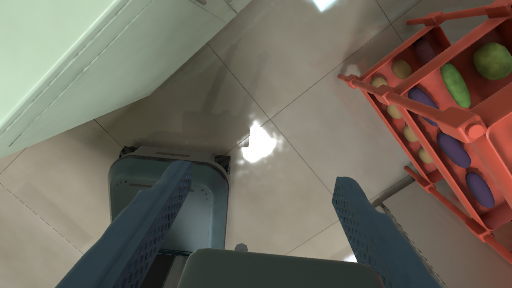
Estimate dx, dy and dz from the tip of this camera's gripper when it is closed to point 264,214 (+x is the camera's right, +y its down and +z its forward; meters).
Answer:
(0.037, 0.319, 1.251)

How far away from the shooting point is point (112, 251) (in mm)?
90

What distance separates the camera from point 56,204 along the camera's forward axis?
56.48 inches

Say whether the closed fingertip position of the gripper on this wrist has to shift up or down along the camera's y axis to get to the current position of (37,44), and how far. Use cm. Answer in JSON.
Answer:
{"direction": "up", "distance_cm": 14.6}

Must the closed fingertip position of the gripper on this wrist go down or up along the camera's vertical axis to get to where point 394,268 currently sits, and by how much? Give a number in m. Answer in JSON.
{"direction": "down", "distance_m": 0.019}

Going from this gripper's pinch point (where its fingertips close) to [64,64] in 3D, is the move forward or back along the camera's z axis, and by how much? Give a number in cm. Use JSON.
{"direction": "forward", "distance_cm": 21.8}

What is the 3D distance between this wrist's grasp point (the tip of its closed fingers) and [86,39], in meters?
0.34

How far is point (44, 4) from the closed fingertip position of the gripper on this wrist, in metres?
0.37

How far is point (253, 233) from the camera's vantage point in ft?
4.77

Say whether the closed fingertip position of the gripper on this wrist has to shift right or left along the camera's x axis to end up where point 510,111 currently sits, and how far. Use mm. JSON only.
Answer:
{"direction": "right", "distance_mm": 366}

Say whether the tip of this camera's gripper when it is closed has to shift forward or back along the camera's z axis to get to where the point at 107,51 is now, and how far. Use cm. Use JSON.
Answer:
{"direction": "forward", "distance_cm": 28.0}

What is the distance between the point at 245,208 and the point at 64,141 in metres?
0.88

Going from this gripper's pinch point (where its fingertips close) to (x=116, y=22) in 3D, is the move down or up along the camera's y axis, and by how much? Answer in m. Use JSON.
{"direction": "up", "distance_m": 0.184}

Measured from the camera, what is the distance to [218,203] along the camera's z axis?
114.3 centimetres

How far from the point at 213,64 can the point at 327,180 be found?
721 millimetres

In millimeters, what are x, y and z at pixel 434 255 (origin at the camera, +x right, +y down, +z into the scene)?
(587, 367, 964)

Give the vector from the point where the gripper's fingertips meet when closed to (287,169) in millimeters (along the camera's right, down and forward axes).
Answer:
(140, 95, 1173)

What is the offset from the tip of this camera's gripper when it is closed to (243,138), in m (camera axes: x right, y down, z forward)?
(-0.059, -0.046, 1.132)

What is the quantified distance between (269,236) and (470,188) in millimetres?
890

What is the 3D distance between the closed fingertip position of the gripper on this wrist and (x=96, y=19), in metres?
0.32
